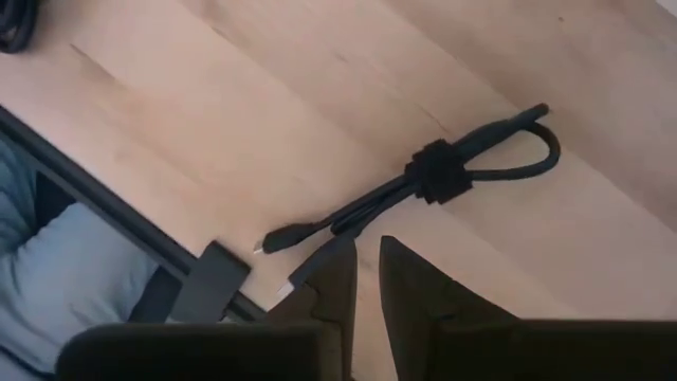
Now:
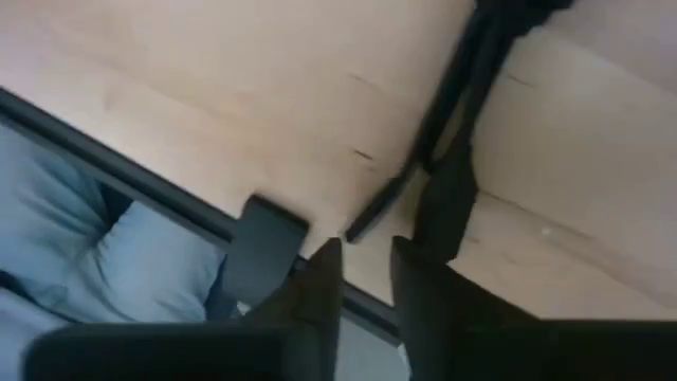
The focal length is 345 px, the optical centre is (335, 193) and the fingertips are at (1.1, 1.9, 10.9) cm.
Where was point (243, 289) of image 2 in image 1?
[187, 313]
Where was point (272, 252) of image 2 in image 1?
[218, 286]
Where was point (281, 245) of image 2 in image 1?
[227, 281]
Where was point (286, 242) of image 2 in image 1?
[231, 280]
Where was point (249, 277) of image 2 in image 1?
[194, 304]
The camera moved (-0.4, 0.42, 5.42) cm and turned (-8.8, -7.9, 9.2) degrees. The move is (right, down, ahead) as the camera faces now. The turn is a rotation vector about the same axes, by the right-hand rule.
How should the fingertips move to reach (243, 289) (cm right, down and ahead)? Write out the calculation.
In image 1: (187, 313)
Lens distortion: small, but there's too little parallax to triangulate reliably
Depth ≈ 13.7 cm
Right of the camera = (x − centre x) × depth / focal length = (243 − 335) × 13.7 / 345 = -3.7 cm
Down from the camera = (y − centre y) × depth / focal length = (289 − 193) × 13.7 / 345 = 3.8 cm
Offset = (right, down, depth) − fingertips = (-3.7, 3.8, 13.7) − (1.1, 1.9, 10.9) = (-4.8, 1.9, 2.8) cm
Between the fingers? no
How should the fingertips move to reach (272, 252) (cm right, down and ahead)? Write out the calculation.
In image 1: (218, 286)
Lens distortion: small, but there's too little parallax to triangulate reliably
Depth ≈ 13.0 cm
Right of the camera = (x − centre x) × depth / focal length = (272 − 335) × 13.0 / 345 = -2.4 cm
Down from the camera = (y − centre y) × depth / focal length = (252 − 193) × 13.0 / 345 = 2.2 cm
Offset = (right, down, depth) − fingertips = (-2.4, 2.2, 13.0) − (1.1, 1.9, 10.9) = (-3.5, 0.3, 2.1) cm
Between the fingers? no
